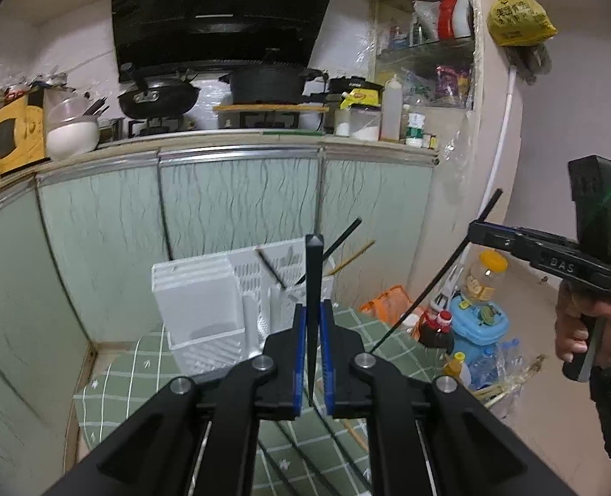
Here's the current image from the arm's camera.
camera to the bench seen at [148, 369] distance pls
Report lengths in centimeters. Just the number.
34.8
Tell me by how much the surface at [478, 301] is farther from the camera than the surface at [115, 276]. Report lengths in centimeters. Just the number.
15.7
how far away is the surface at [251, 80] from the camera in this shot
Report lengths in centimeters. Just the number.
75.8
Identify the one closer to the camera: the surface at [288, 465] or the surface at [386, 179].
surface at [288, 465]
What is the depth value of the white utensil holder seen at [208, 306] in centimeters? Just the number.
30.7
Judge whether the surface at [169, 134] lies more than 100 centimetres away from the camera. Write 1 for yes and 0 for no.
0
From the camera, how far is the surface at [271, 159] in centimeters? Just the number.
67.5
How far does the bench seen at [148, 369] sit from the white utensil holder seen at [208, 306] in centimeters? Just the number.
19.9
